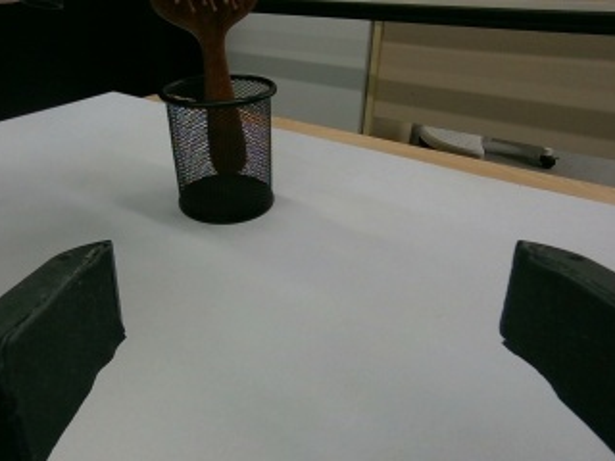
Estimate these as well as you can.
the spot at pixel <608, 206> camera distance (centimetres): 38.1
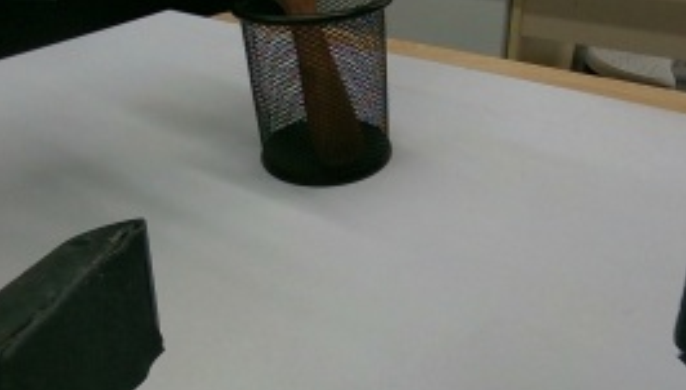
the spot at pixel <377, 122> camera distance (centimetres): 32.9
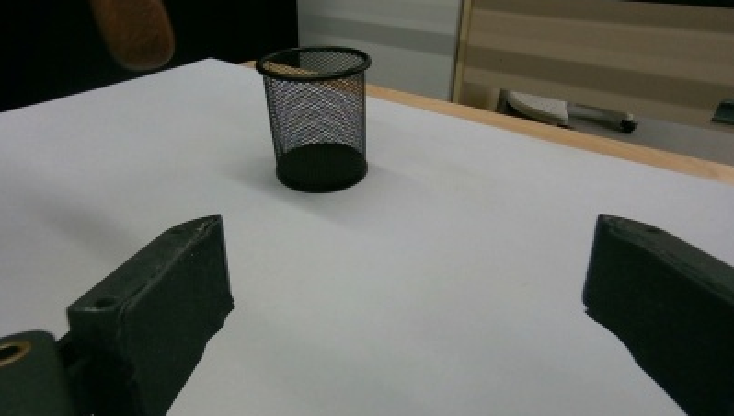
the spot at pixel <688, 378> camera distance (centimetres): 6.9
